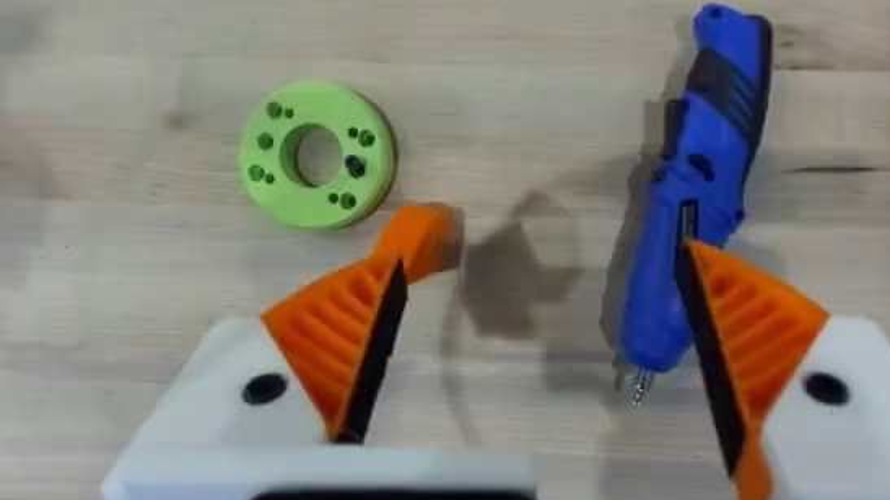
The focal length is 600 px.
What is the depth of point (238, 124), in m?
0.373
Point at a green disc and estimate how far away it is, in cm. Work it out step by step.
Position in the image: (309, 106)
Edge pixels: (239, 155), (394, 155)
Apparent size = 394 - 239 = 155 px
Physical size ≈ 9.2 cm
Depth = focal length × physical size / apparent size = 600 × 9.2 / 155 = 35.6 cm
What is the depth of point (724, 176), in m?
0.321
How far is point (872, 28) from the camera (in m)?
0.353
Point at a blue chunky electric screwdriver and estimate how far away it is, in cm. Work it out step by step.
Position in the image: (718, 116)
Edge pixels: (646, 197), (743, 219)
Apparent size = √((743 - 646)² + (219 - 197)²) = 99 px
Physical size ≈ 5.4 cm
Depth = focal length × physical size / apparent size = 600 × 5.4 / 99 = 32.7 cm
